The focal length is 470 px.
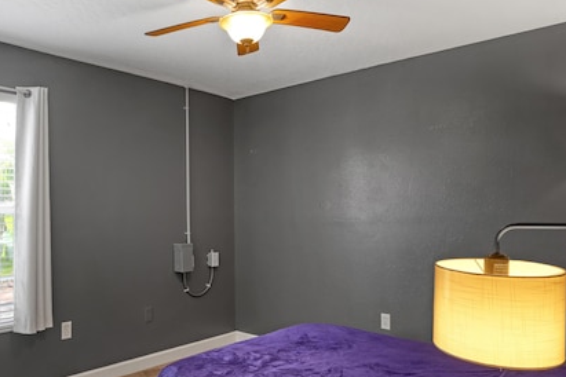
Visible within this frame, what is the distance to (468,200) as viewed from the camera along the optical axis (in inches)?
137

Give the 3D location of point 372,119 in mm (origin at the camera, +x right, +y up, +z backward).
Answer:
(717, 563, -3963)

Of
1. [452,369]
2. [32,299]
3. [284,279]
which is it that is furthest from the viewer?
[284,279]

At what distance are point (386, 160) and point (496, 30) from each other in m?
1.15

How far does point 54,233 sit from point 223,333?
2051mm

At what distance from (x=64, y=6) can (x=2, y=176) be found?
1278 millimetres

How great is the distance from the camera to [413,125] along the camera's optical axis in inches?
148

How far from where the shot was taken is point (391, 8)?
2.88m

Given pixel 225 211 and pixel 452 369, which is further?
pixel 225 211

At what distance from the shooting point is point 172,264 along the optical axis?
4.17 m

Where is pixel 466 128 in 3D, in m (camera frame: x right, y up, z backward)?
(1.29, 0.42, -3.52)

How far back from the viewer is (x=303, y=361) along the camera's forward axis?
2.60 metres

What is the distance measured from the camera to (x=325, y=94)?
13.9ft

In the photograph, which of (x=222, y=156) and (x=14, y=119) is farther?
(x=222, y=156)

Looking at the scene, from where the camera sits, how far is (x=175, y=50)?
3401 mm

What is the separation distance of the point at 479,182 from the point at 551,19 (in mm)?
1083

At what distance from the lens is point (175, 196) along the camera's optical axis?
4228mm

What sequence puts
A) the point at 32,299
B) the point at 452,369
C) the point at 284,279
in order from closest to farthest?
the point at 452,369, the point at 32,299, the point at 284,279

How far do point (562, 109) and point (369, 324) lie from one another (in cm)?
204

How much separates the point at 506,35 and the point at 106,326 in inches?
142

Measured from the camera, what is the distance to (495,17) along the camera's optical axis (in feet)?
10.1

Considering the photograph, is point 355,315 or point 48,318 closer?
point 48,318

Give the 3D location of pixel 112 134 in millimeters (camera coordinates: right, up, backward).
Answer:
(-1402, 446, -3749)
